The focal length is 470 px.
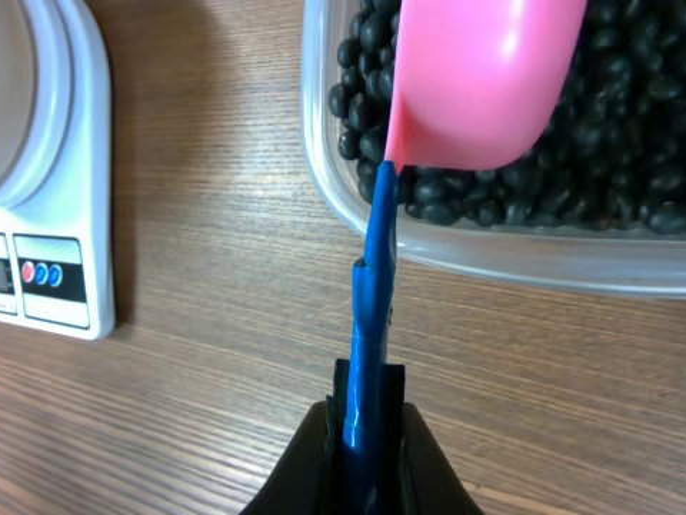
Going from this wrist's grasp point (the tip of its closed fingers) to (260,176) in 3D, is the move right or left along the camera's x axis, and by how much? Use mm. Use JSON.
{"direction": "left", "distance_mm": 46}

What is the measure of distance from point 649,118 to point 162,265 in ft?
0.80

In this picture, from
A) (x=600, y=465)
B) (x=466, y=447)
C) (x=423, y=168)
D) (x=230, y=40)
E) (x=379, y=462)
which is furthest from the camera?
(x=230, y=40)

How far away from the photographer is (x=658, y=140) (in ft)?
0.41

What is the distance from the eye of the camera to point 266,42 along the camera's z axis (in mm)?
233

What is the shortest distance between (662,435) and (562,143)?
0.12 metres

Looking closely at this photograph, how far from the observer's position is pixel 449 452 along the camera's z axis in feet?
0.65

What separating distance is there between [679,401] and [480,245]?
108 mm

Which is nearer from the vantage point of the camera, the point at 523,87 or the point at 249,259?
the point at 523,87

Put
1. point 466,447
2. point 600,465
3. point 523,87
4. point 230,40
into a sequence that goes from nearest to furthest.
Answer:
point 523,87 < point 600,465 < point 466,447 < point 230,40

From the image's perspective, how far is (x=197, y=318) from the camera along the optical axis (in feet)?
0.86

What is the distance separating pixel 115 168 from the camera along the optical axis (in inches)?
11.30

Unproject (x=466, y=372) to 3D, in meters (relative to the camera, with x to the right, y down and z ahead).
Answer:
(0.053, 0.049, 0.194)

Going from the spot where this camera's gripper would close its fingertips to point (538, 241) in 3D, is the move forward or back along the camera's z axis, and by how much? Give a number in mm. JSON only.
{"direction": "forward", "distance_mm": 22}

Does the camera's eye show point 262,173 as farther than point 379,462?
Yes

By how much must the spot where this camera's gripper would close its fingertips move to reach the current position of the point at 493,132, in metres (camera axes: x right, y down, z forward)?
(0.034, -0.066, 0.021)

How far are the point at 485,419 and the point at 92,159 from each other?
0.811ft

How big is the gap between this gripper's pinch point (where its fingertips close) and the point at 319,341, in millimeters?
133

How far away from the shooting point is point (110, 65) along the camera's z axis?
0.934 ft

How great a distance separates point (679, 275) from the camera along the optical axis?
0.323ft

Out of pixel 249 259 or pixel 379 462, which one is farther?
pixel 249 259

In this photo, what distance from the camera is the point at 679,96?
0.12m

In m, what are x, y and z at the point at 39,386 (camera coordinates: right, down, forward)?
(-0.213, 0.091, 0.334)

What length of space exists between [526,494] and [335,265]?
0.416 ft

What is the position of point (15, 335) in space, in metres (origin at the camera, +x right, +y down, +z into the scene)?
(-0.236, 0.056, 0.345)

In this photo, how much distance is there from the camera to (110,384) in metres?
0.30

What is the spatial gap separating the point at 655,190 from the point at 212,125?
0.21 metres
